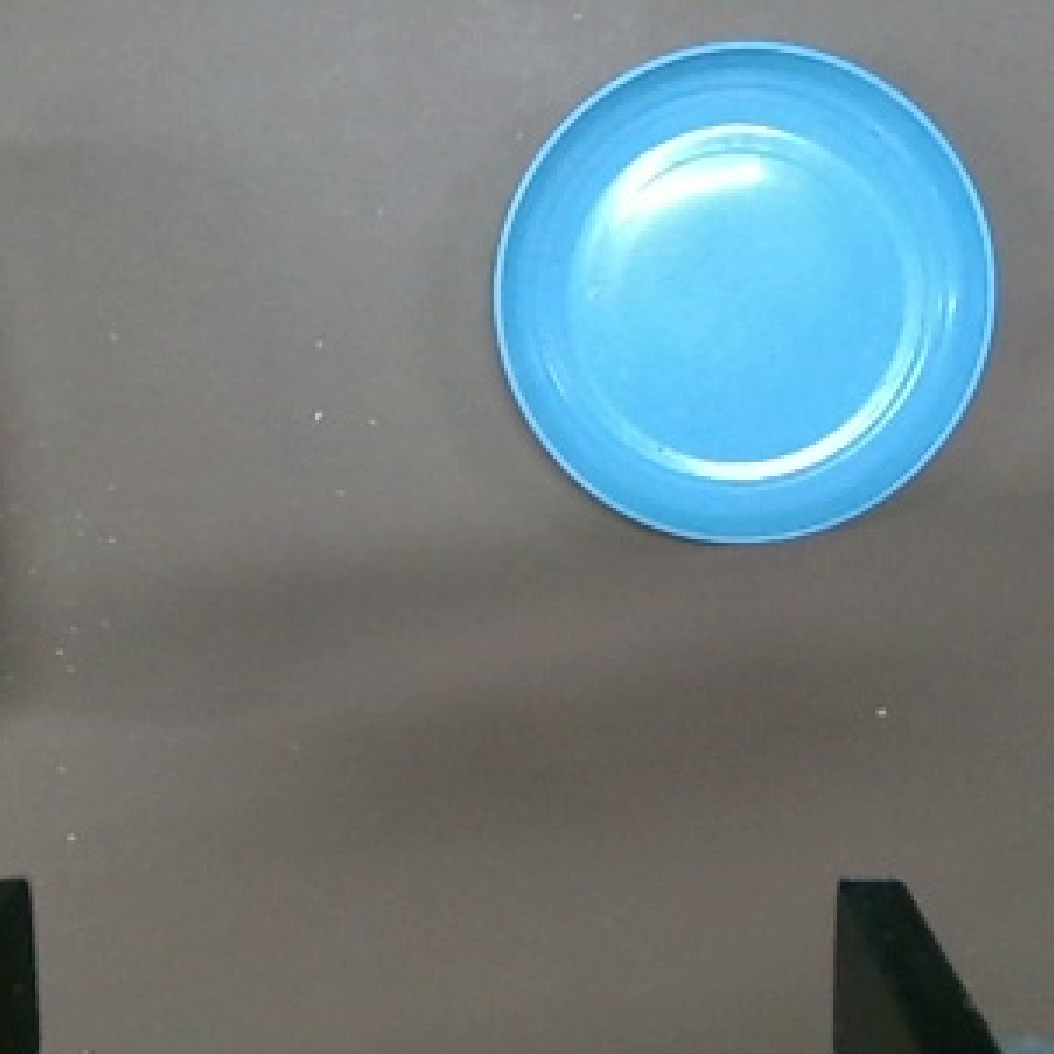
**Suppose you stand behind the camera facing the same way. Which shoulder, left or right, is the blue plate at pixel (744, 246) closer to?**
right

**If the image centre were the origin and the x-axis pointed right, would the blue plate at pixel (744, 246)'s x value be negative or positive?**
positive

